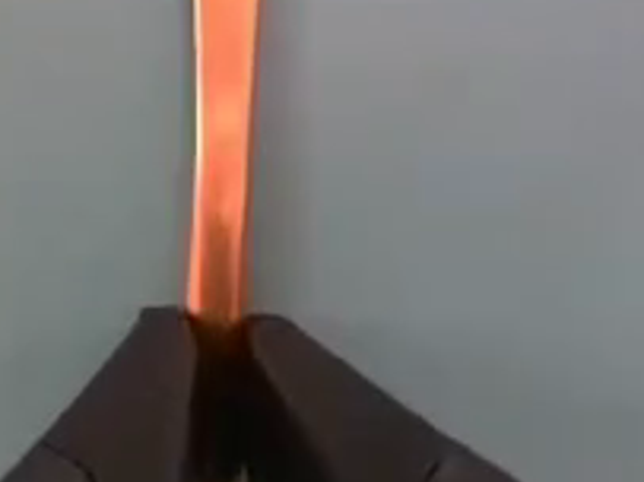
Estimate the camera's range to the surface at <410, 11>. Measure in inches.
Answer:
That's 4 in.
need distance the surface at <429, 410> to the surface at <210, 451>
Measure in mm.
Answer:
Straight line: 23 mm.
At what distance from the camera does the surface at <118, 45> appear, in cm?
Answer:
The camera is 9 cm from the surface at <118, 45>.
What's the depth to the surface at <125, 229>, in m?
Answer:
The depth is 0.09 m.
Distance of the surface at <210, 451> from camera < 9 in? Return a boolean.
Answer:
True
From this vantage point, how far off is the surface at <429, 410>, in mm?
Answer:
Estimated at 104 mm.
